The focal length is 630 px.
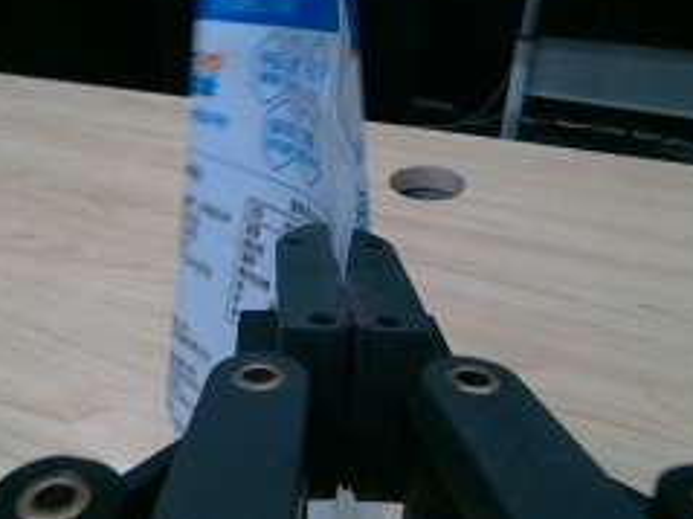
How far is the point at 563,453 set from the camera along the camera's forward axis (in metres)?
0.063

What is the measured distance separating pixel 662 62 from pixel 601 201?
1.229 m

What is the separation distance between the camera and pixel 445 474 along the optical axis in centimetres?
6.8

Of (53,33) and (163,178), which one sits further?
(53,33)

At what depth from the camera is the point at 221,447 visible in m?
0.060

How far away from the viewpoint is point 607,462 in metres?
0.247

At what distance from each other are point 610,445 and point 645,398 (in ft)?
0.107

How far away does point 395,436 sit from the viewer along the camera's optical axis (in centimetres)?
8.3

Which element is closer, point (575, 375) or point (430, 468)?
point (430, 468)

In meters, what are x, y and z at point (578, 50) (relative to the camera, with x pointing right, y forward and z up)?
(0.524, 1.500, 0.478)

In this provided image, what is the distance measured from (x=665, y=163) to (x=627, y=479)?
27.4 centimetres

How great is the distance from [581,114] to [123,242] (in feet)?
4.771

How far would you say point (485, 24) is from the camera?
63.57 inches

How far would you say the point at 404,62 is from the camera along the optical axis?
1.565 meters

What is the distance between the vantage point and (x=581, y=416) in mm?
265

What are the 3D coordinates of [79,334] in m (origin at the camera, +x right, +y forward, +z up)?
(-0.132, 0.299, -0.037)

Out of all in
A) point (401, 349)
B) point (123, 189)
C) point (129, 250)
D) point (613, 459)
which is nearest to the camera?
point (401, 349)
